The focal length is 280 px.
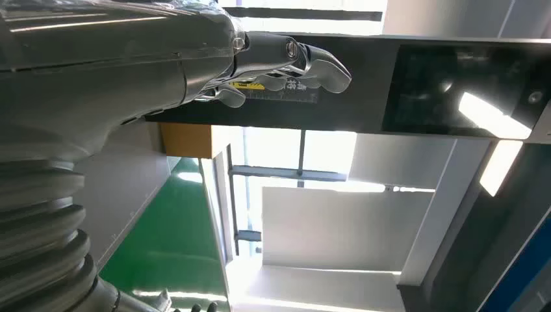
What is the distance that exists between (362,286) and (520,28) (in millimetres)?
2482

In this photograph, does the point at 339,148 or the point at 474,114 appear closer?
the point at 474,114

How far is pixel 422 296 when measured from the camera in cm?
274.9

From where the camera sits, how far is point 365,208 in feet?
8.54

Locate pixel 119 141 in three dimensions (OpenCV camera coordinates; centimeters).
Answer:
(-21.8, -1.7, 38.8)

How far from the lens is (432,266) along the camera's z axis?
2691 millimetres

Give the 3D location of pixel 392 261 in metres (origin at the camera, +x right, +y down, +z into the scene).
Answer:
(1.182, 1.098, 2.838)

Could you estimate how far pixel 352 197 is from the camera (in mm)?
2573

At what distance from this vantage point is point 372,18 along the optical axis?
199.0 cm

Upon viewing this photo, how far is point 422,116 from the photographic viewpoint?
0.41 metres

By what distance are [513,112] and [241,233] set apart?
2879 millimetres

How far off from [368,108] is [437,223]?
2544 millimetres

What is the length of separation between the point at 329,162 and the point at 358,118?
2205 millimetres

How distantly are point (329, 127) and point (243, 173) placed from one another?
2324 millimetres

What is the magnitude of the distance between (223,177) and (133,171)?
2.29 metres

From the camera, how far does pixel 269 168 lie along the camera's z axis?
8.875ft

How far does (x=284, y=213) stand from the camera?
9.028 feet

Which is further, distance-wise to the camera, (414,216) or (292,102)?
(414,216)

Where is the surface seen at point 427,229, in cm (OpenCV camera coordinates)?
(138.0, 69.0, 253.0)

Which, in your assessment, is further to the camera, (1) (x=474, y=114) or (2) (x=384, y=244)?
(2) (x=384, y=244)

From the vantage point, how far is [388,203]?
253.9 cm
